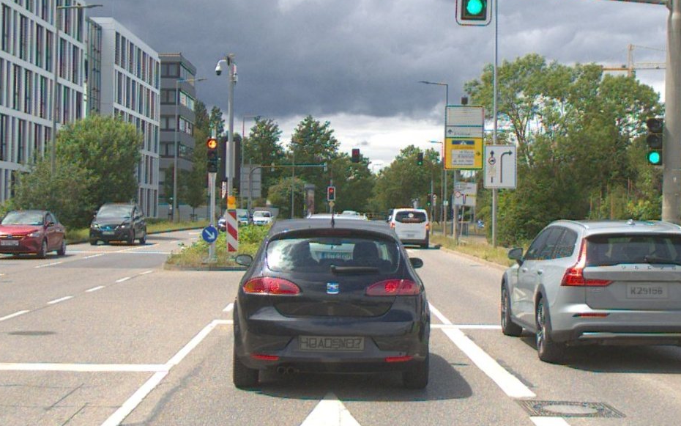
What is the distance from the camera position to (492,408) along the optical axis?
31.2 feet

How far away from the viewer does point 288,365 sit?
996 cm

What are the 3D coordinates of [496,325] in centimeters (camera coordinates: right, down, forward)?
(221, 151, 1668)

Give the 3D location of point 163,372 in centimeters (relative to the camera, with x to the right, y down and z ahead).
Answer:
(-169, 145, 1132)

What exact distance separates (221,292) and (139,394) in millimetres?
12720

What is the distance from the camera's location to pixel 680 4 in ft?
71.3

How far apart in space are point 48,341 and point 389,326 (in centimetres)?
588

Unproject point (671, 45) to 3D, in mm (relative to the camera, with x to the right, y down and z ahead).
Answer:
(6141, -2964, 21848)

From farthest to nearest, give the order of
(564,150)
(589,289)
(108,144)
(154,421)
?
(564,150)
(108,144)
(589,289)
(154,421)

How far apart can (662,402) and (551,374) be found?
6.36 feet

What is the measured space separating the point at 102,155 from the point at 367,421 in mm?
53236

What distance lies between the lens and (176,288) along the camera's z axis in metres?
23.5

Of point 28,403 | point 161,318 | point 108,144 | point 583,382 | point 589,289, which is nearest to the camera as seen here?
point 28,403

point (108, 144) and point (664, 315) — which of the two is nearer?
point (664, 315)

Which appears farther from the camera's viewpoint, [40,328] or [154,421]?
[40,328]

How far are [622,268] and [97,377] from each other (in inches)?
205

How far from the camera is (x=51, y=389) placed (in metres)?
10.2

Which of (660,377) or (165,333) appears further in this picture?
(165,333)

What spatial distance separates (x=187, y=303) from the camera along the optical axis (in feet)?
64.9

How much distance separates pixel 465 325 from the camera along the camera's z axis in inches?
661

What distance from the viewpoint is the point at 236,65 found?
3857 centimetres

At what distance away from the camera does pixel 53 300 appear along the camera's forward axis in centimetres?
2049

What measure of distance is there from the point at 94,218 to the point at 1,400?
5219 centimetres
